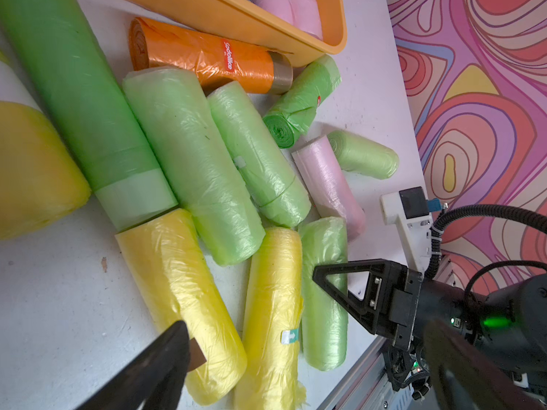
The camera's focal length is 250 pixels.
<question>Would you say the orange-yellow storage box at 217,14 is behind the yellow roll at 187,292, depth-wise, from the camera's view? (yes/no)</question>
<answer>Yes.</answer>
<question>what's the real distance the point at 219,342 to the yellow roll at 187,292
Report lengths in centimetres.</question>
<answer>approx 4.3 centimetres</answer>
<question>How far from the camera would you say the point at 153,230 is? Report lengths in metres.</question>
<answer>Looks like 0.171 metres.</answer>
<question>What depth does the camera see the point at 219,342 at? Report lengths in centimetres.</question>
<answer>18.7 centimetres, roughly.</answer>
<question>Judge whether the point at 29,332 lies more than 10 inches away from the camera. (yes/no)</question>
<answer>No.</answer>
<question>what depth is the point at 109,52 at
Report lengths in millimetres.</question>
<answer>Maybe 205 millimetres.</answer>
